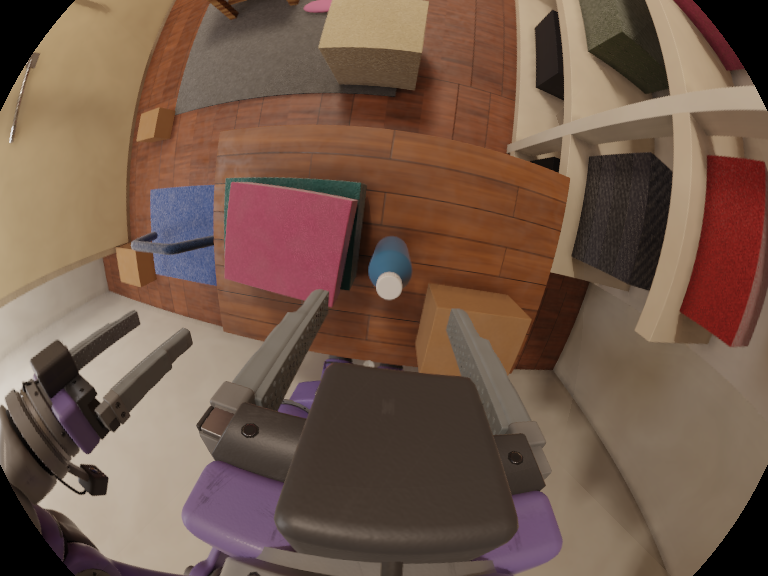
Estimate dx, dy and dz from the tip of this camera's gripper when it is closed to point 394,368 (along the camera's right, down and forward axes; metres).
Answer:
(0.032, 0.254, 0.656)

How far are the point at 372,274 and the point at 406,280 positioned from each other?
5.3cm

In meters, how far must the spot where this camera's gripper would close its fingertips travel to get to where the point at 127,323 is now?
0.28

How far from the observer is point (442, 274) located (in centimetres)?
55.1

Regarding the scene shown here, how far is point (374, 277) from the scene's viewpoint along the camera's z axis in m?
0.38

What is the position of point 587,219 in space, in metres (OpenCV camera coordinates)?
(0.653, -0.220, 0.614)

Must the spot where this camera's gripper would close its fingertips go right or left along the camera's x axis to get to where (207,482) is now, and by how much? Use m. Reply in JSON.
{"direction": "left", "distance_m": 0.040}

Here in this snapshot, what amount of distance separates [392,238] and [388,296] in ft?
0.63

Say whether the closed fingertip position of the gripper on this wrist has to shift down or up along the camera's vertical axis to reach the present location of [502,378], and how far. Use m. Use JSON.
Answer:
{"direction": "down", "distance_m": 0.024}

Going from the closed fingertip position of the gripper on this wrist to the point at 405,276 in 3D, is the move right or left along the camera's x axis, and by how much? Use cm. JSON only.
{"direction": "right", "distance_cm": 2.9}

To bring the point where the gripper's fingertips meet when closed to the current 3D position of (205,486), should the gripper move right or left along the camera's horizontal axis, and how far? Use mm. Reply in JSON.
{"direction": "left", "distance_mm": 40}

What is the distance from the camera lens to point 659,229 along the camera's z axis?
1.244ft

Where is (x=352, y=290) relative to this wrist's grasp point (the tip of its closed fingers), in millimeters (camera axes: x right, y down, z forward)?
(-75, -10, 406)

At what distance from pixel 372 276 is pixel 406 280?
5.2 cm

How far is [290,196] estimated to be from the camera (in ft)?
1.19

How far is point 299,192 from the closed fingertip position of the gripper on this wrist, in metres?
0.28

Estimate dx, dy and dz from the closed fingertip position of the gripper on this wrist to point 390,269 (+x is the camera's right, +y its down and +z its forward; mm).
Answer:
(6, -41, 192)

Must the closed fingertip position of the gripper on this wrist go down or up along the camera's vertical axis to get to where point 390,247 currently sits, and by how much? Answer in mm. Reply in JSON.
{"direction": "up", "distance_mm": 81}

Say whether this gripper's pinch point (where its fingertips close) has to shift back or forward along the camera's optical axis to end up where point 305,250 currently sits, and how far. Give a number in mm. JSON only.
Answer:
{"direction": "forward", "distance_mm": 224}

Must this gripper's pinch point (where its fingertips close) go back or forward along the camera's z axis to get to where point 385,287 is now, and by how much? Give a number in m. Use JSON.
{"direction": "forward", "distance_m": 0.165}
